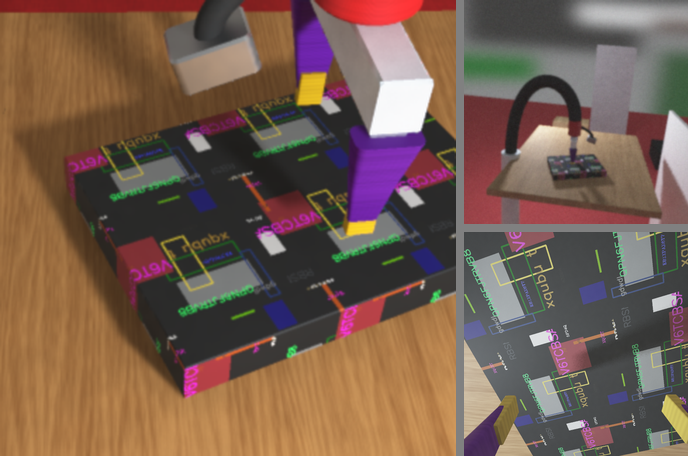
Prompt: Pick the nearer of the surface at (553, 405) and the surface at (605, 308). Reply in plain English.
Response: The surface at (605, 308) is nearer.

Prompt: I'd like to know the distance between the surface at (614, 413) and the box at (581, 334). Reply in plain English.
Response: They're about 85 mm apart.

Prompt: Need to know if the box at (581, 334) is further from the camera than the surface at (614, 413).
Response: No

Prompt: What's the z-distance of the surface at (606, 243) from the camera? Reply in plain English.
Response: Around 85 mm.

